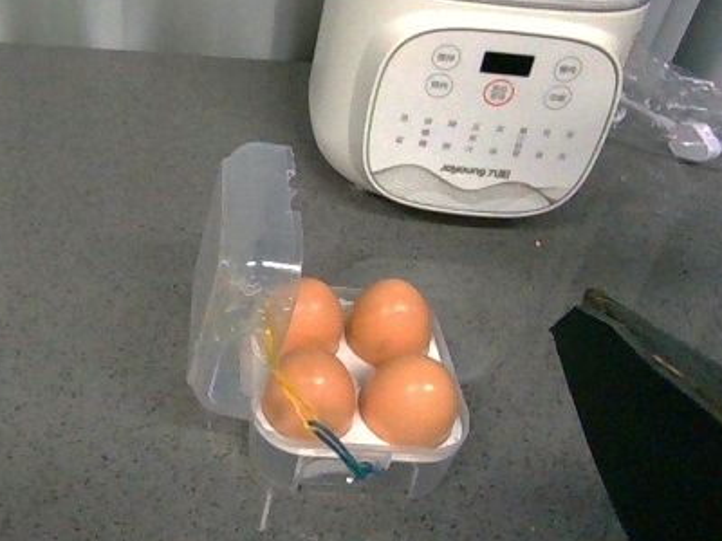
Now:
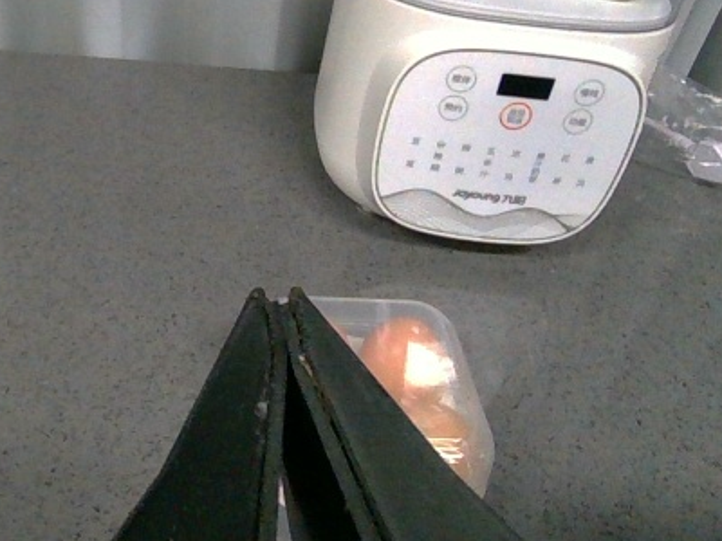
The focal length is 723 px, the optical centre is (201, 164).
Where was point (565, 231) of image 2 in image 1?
[549, 204]
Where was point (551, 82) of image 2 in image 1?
[531, 59]
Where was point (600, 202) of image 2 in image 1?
[581, 175]
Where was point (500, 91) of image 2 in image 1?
[483, 68]
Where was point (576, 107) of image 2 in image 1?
[556, 83]
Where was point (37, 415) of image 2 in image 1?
[46, 374]
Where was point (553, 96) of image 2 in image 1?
[533, 73]
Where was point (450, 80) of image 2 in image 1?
[435, 58]
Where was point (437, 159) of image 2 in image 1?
[425, 135]
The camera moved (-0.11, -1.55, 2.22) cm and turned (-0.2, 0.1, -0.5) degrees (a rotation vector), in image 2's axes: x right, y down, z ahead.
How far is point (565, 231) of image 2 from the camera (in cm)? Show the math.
In image 1: (549, 204)
Lens distortion: small
Without the rotation = (549, 204) rotated by (0.2, -0.1, 0.5) degrees = (547, 204)
Parallax in y = 204 - 231 = -27 px
Pixels from centre = 204 - 164 = 40 px
Depth = (focal length * move down - pixels from centre * move ahead) / parallax = (723 * (-1.55) - 40 * 2.22) / (-27) = (-1120.65 - 88.8) / (-27) = -1209.45 / (-27) = 44.8 cm
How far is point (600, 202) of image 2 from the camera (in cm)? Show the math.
In image 1: (581, 175)
Lens distortion: small
Without the rotation = (581, 175) rotated by (0.2, -0.1, 0.5) degrees = (579, 176)
Parallax in y = 176 - 202 = -26 px
Pixels from centre = 176 - 164 = 12 px
Depth = (focal length * move down - pixels from centre * move ahead) / parallax = (723 * (-1.55) - 12 * 2.22) / (-26) = (-1120.65 - 26.64) / (-26) = -1147.29 / (-26) = 44.1 cm
